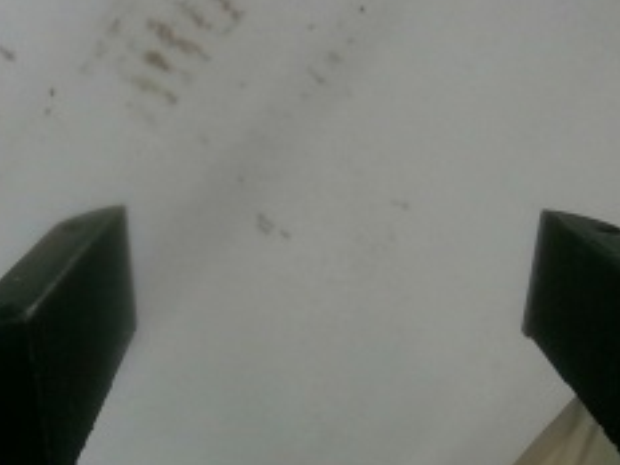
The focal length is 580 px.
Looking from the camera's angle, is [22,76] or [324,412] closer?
[22,76]

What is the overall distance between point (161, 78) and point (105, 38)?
0.090ft

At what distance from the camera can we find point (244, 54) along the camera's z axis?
235mm

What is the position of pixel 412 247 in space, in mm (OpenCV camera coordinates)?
(44, 6, 255)

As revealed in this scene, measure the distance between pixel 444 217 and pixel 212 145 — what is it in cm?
10.4

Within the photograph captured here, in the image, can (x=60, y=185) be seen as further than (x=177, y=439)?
No

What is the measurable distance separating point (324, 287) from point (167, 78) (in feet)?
0.361

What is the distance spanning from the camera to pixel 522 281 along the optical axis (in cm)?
26.3

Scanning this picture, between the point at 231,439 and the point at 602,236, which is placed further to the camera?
the point at 231,439

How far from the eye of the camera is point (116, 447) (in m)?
0.256

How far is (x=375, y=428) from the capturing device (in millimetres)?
267

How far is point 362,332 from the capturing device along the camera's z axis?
25.9 centimetres

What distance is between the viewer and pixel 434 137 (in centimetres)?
24.8

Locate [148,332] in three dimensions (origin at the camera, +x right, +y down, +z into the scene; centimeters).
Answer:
(-7.1, 4.4, 24.9)

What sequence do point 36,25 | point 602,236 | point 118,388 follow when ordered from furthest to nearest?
point 118,388, point 36,25, point 602,236

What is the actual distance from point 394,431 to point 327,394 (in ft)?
0.118

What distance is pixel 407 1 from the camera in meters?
0.238

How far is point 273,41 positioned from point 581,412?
357 mm

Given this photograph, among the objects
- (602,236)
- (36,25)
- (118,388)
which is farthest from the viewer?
(118,388)

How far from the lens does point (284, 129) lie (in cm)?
24.2

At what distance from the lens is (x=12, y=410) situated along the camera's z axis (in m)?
0.069

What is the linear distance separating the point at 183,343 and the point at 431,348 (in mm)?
110

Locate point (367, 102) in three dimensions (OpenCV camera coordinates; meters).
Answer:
(0.023, -0.054, 0.243)
